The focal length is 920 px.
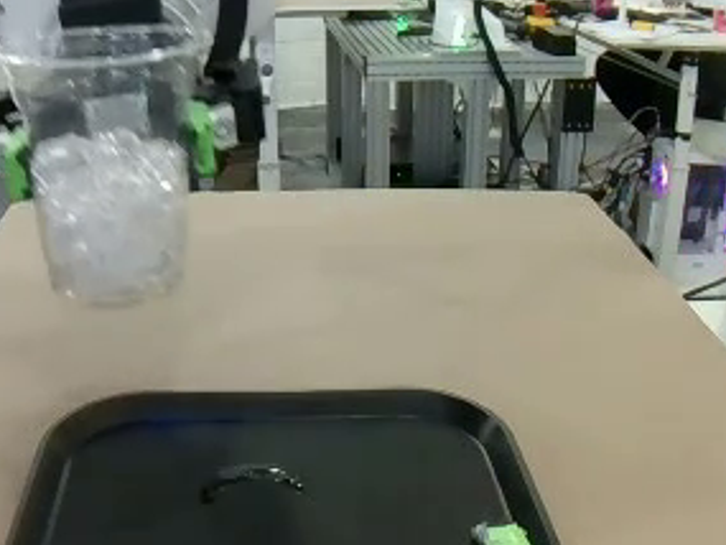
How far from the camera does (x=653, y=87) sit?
276.1cm

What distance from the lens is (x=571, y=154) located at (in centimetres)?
247.8

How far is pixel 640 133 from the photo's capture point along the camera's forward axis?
2.919 meters

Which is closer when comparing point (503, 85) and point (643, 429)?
point (643, 429)

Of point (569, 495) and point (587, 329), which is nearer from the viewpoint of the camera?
point (569, 495)

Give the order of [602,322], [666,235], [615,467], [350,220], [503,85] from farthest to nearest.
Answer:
[666,235]
[503,85]
[350,220]
[602,322]
[615,467]

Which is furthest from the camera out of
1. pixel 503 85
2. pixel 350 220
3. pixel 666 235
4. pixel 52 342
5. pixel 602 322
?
pixel 666 235

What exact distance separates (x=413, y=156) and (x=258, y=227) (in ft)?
6.507

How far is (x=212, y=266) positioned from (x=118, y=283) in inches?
15.22

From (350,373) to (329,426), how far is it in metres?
0.069

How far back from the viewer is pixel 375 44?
2.442 metres

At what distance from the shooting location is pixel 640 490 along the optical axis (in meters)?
0.498

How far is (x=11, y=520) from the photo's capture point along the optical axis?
1.385 feet

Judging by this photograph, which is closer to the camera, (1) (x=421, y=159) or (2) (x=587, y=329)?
(2) (x=587, y=329)

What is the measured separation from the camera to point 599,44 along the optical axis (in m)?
2.372

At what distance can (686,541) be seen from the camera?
45.8cm

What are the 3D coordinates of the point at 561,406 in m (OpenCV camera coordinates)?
(0.128, 0.084, 0.577)

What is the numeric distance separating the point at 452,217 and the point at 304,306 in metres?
0.230

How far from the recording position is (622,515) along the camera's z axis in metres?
0.477

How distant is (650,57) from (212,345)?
241.1cm

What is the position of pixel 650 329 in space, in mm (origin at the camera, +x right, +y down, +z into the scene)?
(219, 42, 677)

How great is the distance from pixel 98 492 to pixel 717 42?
2.260 metres

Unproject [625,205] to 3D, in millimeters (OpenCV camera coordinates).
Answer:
(835, -212, 2847)
